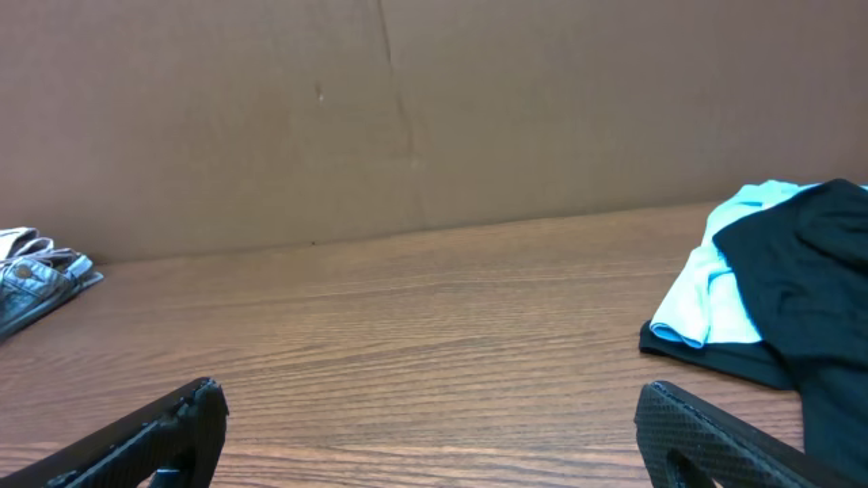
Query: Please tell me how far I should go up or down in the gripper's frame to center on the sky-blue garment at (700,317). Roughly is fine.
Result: down 12 centimeters
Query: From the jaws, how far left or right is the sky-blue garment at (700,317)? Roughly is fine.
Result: right 21 centimeters
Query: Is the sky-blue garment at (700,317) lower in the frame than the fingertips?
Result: no
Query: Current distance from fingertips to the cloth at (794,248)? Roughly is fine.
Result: approx. 43 centimeters
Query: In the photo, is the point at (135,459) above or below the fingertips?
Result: below
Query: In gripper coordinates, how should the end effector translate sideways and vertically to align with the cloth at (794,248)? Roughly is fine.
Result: right 32 centimeters, down 9 centimeters
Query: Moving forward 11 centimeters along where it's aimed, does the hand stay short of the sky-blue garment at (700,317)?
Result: yes
